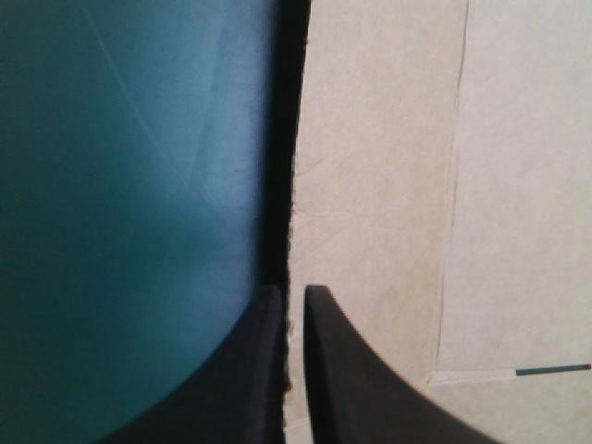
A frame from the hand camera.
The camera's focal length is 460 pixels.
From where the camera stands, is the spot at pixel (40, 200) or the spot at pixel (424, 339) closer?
the spot at pixel (40, 200)

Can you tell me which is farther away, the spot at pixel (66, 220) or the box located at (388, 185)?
the box located at (388, 185)

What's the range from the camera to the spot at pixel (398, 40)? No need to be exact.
~0.23 m

